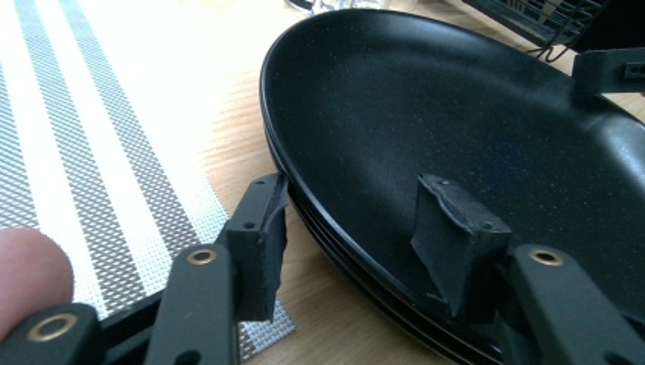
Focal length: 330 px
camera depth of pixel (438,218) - 8.6 centimetres
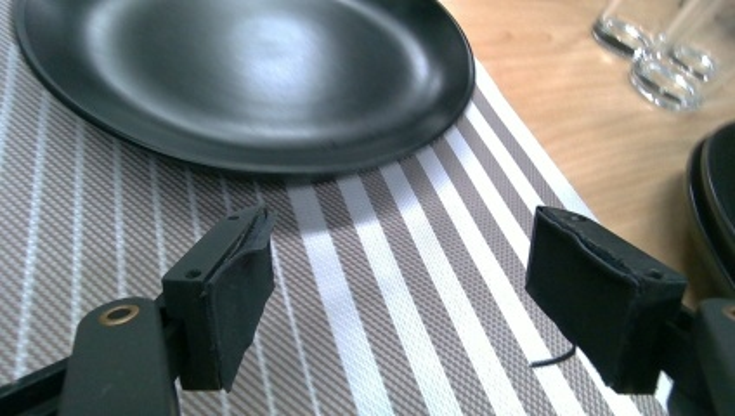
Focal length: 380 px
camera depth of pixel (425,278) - 15.3 centimetres
